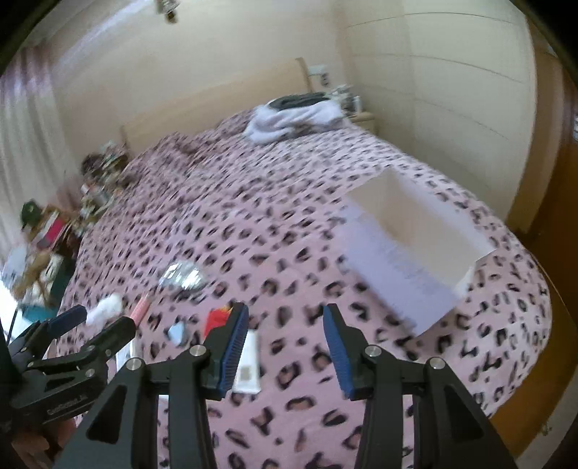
(1) Is it the surface at (229,268) or the surface at (363,216) that's closer to the camera?
A: the surface at (229,268)
B: the surface at (363,216)
Solution: B: the surface at (363,216)
(2) How far does the surface at (116,256) lie from the point of view of this shot?
A: 628mm
B: 1240mm
Solution: A: 628mm
(3) the surface at (403,126) vs the surface at (282,233), which is further away
A: the surface at (282,233)
B: the surface at (403,126)
Solution: B: the surface at (403,126)
(4) Depth of the surface at (450,260) from the viewer?
A: 538mm
B: 267mm
C: 1085mm
Solution: B: 267mm
(5) What is the depth value of the surface at (307,284)?
A: 72mm
B: 227mm
C: 127mm
D: 403mm
Solution: D: 403mm
(6) I'd like to know the distance between the surface at (450,260) and the surface at (116,256).
A: 312mm
B: 1587mm
C: 923mm
D: 536mm
Solution: C: 923mm
(7) How far are the surface at (307,284) and the surface at (229,268) from each other?
A: 1022mm
B: 314mm
C: 174mm
D: 566mm
Solution: C: 174mm
